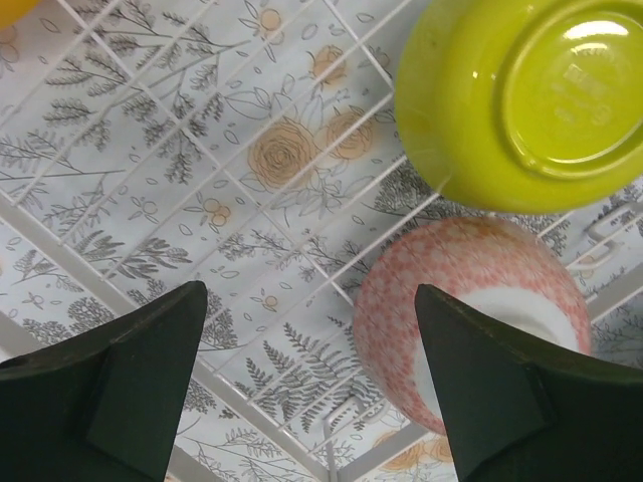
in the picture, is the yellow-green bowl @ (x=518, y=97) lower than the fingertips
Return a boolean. False.
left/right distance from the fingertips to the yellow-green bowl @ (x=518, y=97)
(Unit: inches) Something like 2.8 in to the right.
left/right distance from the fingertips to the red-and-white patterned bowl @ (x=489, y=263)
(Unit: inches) Something like 3.0 in to the right.
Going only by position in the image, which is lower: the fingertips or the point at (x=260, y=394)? The point at (x=260, y=394) is lower in the image.
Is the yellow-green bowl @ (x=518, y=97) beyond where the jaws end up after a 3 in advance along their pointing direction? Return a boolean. False
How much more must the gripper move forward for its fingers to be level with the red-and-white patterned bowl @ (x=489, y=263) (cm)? The red-and-white patterned bowl @ (x=489, y=263): 2.0 cm.
